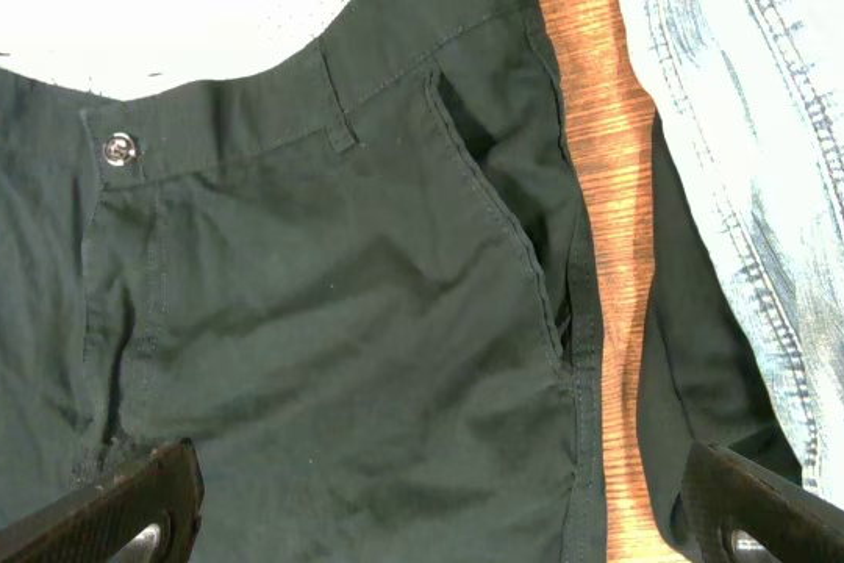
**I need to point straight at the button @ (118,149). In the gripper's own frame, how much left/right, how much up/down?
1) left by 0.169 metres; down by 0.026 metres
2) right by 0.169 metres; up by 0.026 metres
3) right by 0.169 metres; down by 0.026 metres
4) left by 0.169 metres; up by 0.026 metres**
4)

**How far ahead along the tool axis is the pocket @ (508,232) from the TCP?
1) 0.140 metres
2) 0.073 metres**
1)

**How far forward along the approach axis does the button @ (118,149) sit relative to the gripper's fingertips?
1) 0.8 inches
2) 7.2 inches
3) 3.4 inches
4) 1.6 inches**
2)

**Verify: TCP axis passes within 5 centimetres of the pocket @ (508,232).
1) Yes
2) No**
1)

